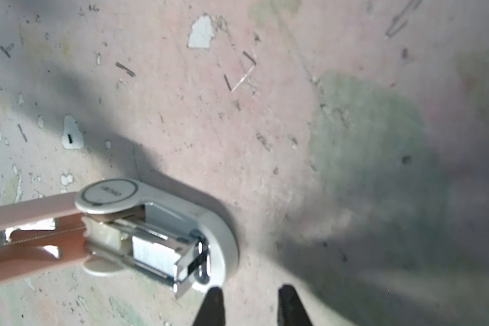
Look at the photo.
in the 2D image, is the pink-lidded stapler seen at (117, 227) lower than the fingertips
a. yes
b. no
b.
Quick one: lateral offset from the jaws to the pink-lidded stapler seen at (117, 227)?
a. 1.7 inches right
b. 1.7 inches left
b.
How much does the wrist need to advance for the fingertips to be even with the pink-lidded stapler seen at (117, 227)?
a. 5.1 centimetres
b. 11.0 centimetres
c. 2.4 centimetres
c.
